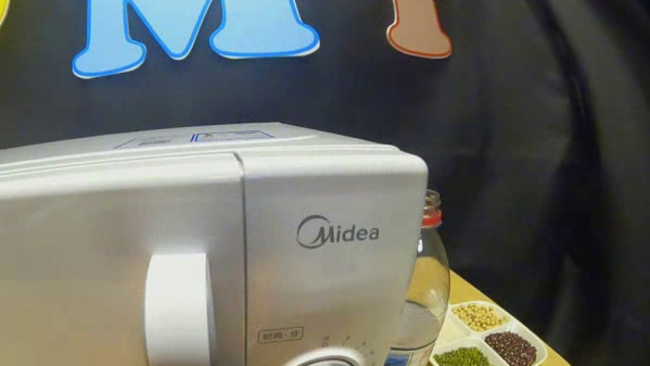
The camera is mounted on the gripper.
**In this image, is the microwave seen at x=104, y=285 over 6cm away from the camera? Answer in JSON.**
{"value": true}

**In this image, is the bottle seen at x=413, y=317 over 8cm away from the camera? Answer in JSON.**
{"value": true}

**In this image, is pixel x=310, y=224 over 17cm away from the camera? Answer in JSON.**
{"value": false}

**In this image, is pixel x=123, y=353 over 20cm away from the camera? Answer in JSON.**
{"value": false}

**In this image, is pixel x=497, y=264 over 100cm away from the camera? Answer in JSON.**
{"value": false}

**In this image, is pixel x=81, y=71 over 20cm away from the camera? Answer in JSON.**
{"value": true}

